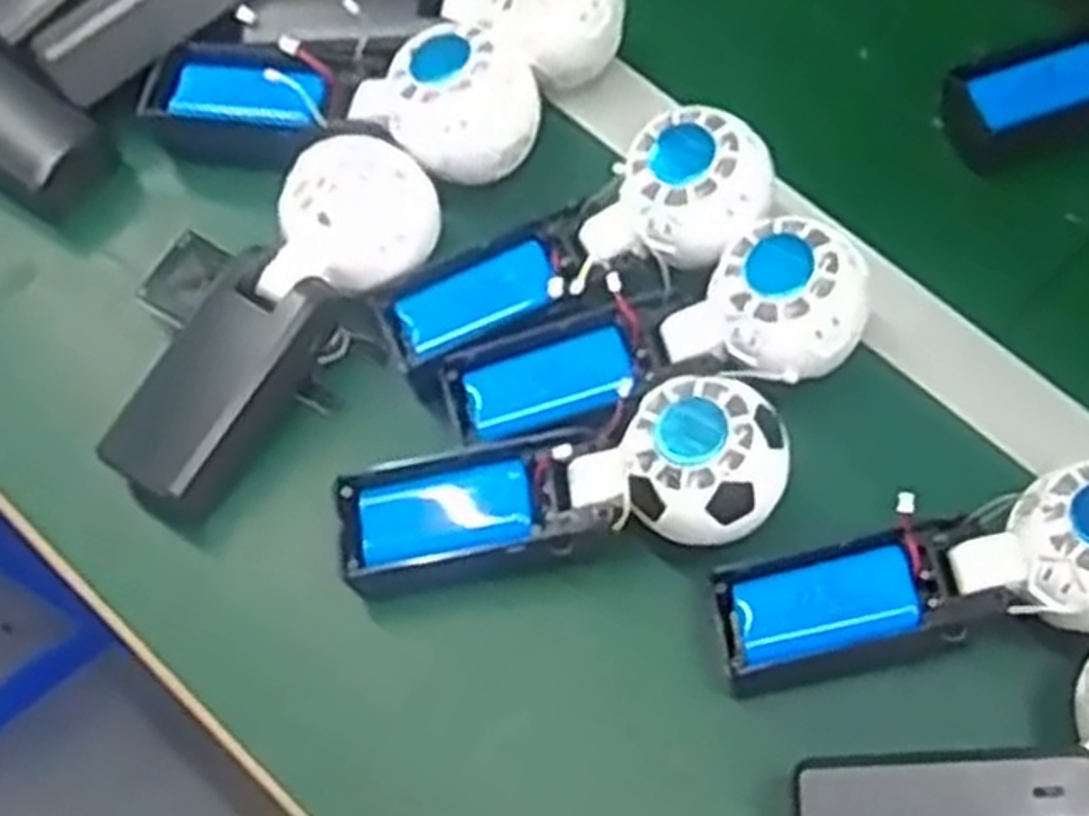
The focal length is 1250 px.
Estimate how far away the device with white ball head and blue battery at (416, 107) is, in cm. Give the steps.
Edges: (148, 78), (541, 112)
Physical size ≈ 17.6 cm
Size in pixels = √((541 − 148)² + (112 − 78)²) = 394 px
Distance from the camera = focal length × physical size / size in pixels = 1250 × 17.6 / 394 = 55.8 cm
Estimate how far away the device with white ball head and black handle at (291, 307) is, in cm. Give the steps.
Edges: (412, 156), (131, 490)
Physical size ≈ 17.9 cm
Size in pixels = √((412 − 131)² + (490 − 156)²) = 436 px
Distance from the camera = focal length × physical size / size in pixels = 1250 × 17.9 / 436 = 51.3 cm
